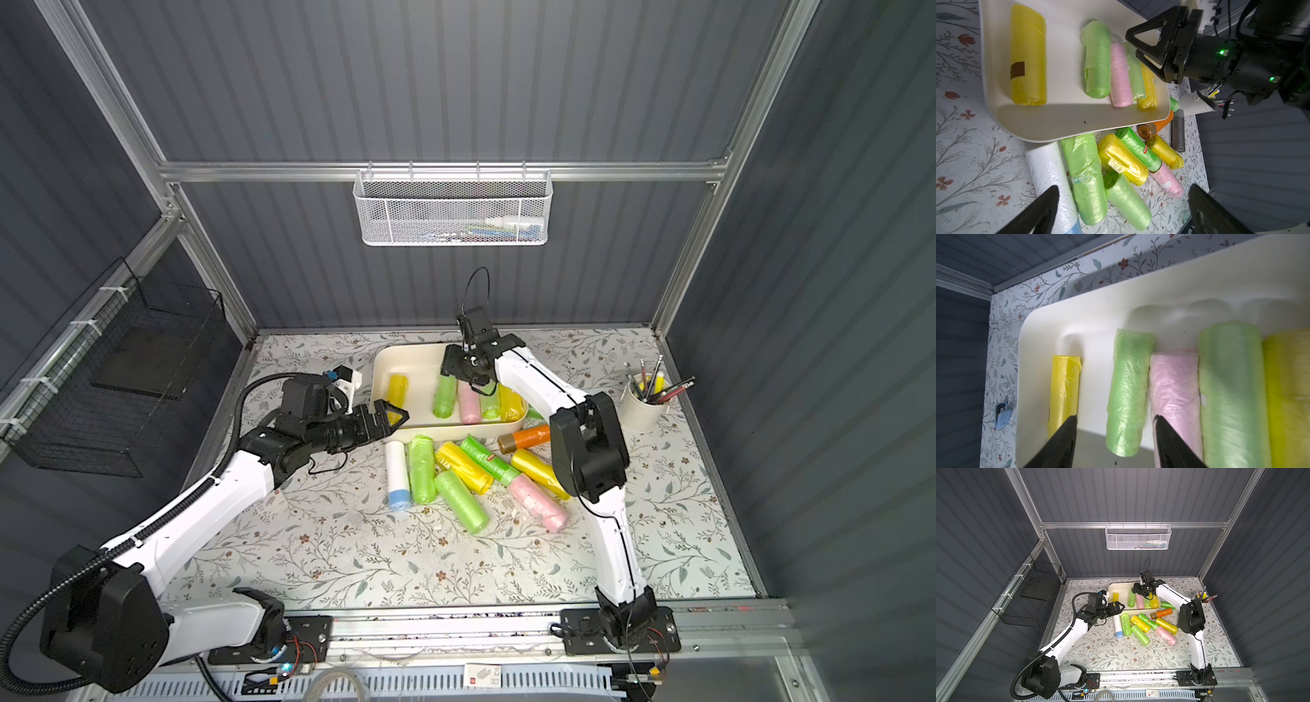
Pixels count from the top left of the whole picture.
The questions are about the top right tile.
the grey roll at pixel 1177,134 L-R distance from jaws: 19.6 centimetres to the right
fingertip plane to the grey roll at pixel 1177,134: 32.8 centimetres
